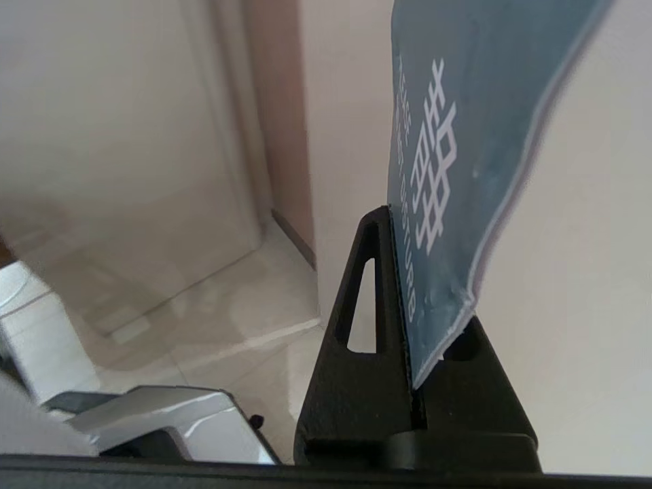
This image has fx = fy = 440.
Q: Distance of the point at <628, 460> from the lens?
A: about 412 millimetres
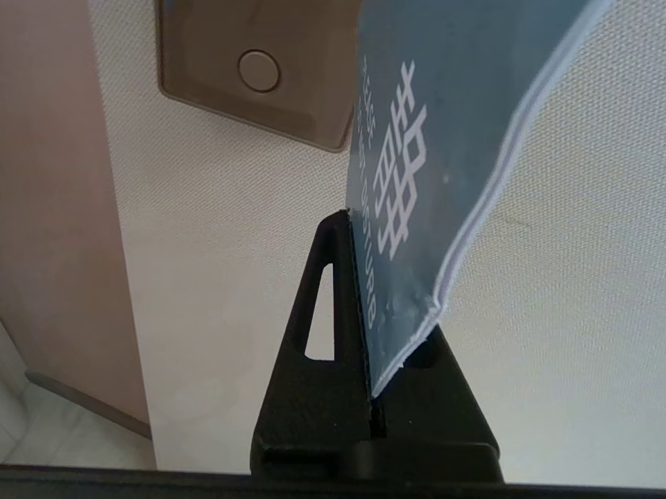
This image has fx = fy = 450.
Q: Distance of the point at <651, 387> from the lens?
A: about 260 millimetres
